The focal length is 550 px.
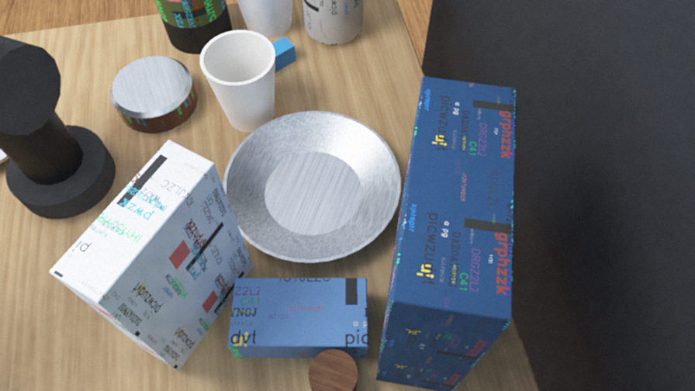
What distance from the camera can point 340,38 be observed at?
0.633 m

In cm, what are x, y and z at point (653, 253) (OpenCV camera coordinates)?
(21.2, 4.0, 38.0)

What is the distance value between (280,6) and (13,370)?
0.440 m

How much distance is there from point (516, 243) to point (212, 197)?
1.230ft

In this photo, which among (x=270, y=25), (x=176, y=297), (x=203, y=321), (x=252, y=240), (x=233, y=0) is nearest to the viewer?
(x=176, y=297)

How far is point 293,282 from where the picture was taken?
18.11 inches

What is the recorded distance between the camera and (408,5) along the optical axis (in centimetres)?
165.3

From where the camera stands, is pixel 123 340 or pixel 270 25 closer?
pixel 123 340

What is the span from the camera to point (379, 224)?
19.82 inches

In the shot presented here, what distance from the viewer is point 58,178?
19.94 inches

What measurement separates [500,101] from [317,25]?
32.5 cm

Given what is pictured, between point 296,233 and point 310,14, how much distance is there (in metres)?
0.257

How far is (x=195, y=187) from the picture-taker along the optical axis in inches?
13.80

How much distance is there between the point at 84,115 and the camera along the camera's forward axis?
1.953 feet

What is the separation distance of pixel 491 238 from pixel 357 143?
0.273m

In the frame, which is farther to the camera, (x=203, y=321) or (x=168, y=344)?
(x=203, y=321)

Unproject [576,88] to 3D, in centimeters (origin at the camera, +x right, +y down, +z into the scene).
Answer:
(18.4, -8.5, 44.0)

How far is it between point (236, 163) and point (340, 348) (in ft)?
0.690

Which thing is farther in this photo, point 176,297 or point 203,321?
point 203,321

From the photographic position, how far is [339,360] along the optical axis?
430 millimetres

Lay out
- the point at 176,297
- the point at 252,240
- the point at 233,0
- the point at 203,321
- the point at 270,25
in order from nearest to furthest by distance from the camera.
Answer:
1. the point at 176,297
2. the point at 203,321
3. the point at 252,240
4. the point at 270,25
5. the point at 233,0

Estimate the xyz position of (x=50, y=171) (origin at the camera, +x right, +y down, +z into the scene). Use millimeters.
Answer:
(-267, -22, 495)

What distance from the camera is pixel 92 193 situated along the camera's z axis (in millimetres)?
522
